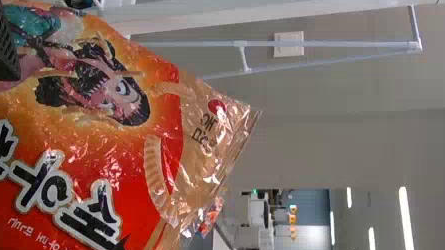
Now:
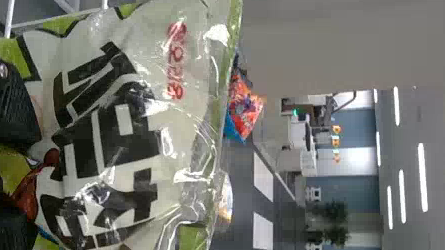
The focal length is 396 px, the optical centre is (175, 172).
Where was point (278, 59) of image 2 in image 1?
[239, 157]
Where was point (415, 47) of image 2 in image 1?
[364, 157]
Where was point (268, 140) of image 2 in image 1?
[228, 218]
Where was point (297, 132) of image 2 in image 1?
[256, 209]
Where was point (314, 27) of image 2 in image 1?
[273, 133]
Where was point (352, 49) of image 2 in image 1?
[308, 154]
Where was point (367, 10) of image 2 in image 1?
[321, 123]
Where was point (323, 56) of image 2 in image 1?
[281, 157]
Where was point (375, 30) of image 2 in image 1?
[328, 140]
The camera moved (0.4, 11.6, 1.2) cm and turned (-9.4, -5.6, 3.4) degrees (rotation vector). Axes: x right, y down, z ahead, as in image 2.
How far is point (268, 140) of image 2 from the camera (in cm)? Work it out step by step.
In image 1: (228, 218)
Lens distortion: small
Without the rotation = (228, 218) rotated by (9.4, 5.6, -3.4) degrees = (268, 149)
Parallax in y = 149 - 140 = 9 px, too small to triangulate
Estimated depth: about 630.7 cm
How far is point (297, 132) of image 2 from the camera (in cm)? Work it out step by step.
In image 1: (256, 209)
Lens distortion: small
Without the rotation = (256, 209) rotated by (9.4, 5.6, -3.4) degrees = (297, 138)
Parallax in y = 138 - 132 = 6 px, too small to triangulate
Estimated depth: about 660.6 cm
